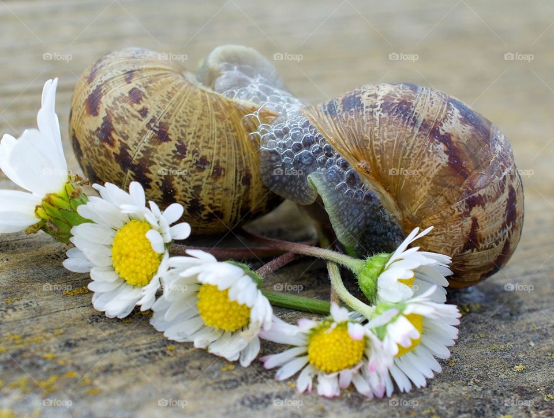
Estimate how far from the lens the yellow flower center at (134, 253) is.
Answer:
12.1 cm.
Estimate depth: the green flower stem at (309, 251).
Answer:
13.7 cm.
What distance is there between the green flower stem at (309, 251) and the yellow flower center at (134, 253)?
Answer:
2.9 cm.
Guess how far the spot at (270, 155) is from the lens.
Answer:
14.0 cm.
